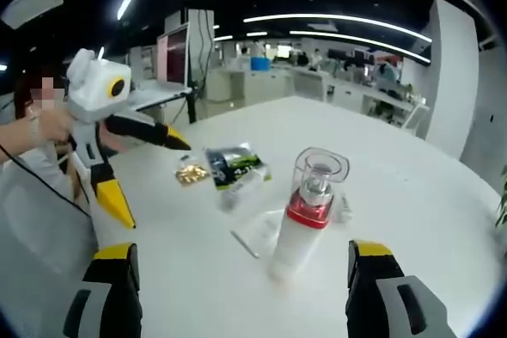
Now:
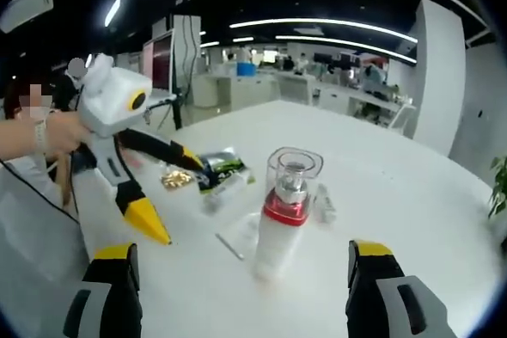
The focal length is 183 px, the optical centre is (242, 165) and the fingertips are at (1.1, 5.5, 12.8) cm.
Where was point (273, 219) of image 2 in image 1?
[295, 221]
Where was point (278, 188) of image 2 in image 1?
[303, 190]
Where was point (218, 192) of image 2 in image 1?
[235, 188]
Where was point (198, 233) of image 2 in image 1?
[212, 229]
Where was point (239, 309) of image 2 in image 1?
[252, 308]
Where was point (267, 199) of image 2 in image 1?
[291, 201]
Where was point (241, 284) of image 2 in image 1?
[256, 283]
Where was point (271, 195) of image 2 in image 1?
[295, 196]
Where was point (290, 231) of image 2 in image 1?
[311, 233]
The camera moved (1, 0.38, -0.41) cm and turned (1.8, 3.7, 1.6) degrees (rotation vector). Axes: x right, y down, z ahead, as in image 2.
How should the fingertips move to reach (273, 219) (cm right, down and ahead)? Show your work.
In image 1: (295, 221)
Lens distortion: too large to triangulate
Depth by eye ≈ 14.0 cm
Right of the camera ≈ 2.5 cm
Down from the camera ≈ 4.4 cm
From the fingertips = (right, down, depth) − fingertips = (2.5, 4.4, 14.0) − (1.1, 5.5, 12.8) = (1.4, -1.1, 1.2) cm
Between the fingers? maybe
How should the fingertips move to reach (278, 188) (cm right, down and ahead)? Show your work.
In image 1: (303, 190)
Lens distortion: too large to triangulate
Depth by eye ≈ 13.7 cm
Right of the camera = (x − centre x) × depth ÷ focal length = (278 − 242) × 13.7 ÷ 183 = 2.7 cm
Down from the camera = (y − centre y) × depth ÷ focal length = (188 − 165) × 13.7 ÷ 183 = 1.7 cm
From the fingertips = (right, down, depth) − fingertips = (2.7, 1.7, 13.7) − (1.1, 5.5, 12.8) = (1.6, -3.8, 0.9) cm
Between the fingers? no
